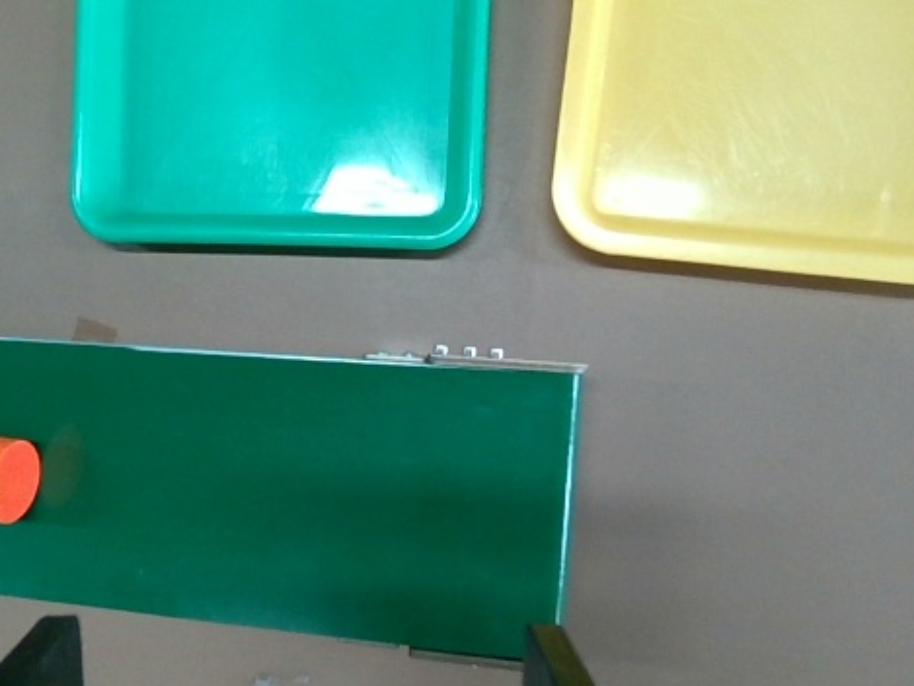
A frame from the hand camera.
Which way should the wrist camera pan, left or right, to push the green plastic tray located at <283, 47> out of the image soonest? right
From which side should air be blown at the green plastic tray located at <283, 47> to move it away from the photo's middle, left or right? right
